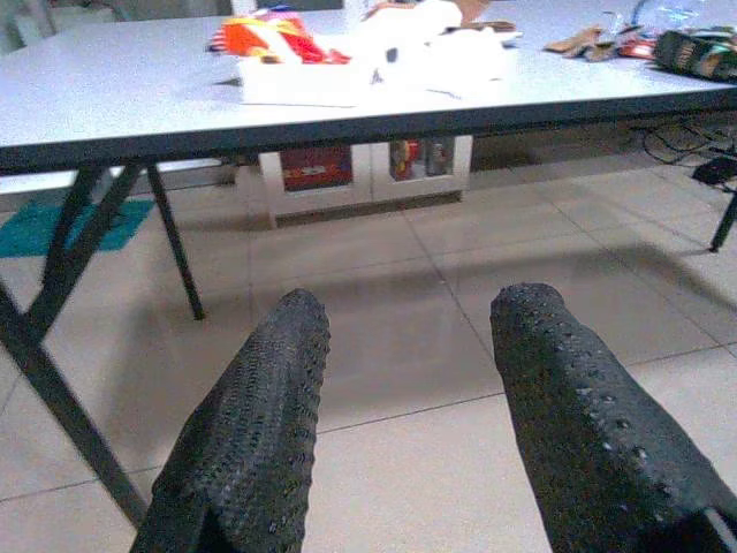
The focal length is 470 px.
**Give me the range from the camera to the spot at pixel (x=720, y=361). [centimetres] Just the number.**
110.0

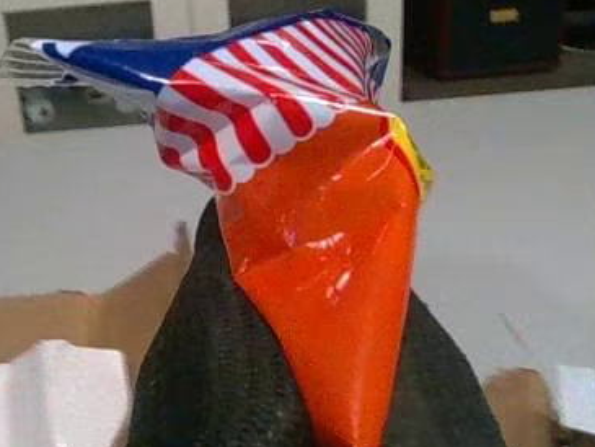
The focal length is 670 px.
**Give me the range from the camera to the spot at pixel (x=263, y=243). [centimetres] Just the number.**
7.1

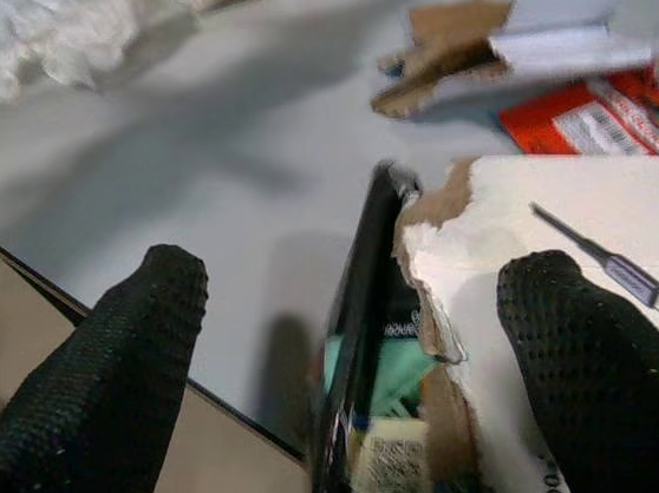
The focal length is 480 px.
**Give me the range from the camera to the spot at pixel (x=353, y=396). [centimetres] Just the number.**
11.6

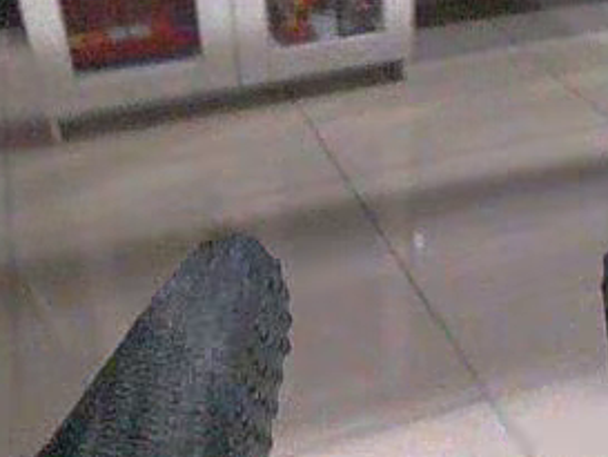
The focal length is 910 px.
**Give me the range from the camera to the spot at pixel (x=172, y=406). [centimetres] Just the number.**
7.1

